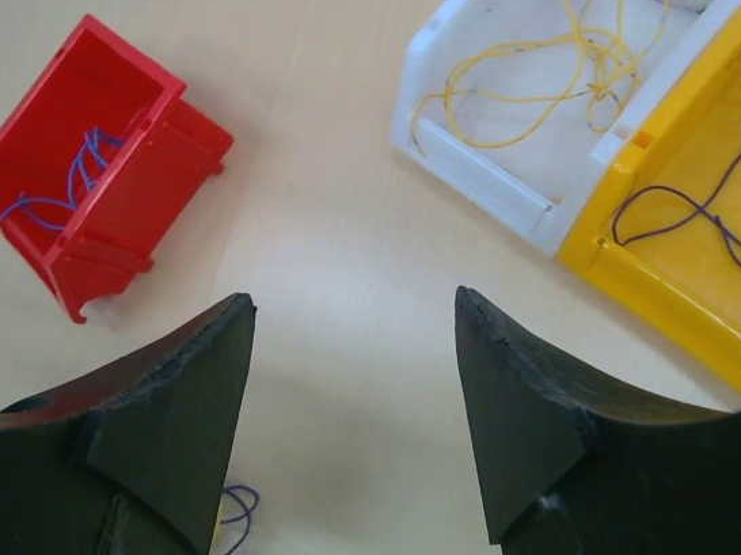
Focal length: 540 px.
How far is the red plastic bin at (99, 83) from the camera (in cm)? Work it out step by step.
Physical size ≈ 13.4 cm
Edge pixels: (12, 113), (166, 229)
Apparent size = sqrt((166 - 12)^2 + (229 - 113)^2) = 193 px
Distance = focal length * physical size / apparent size = 540 * 13.4 / 193 = 37.5 cm
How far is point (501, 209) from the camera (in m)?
0.289
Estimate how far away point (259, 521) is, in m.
0.322
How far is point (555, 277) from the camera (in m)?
0.302
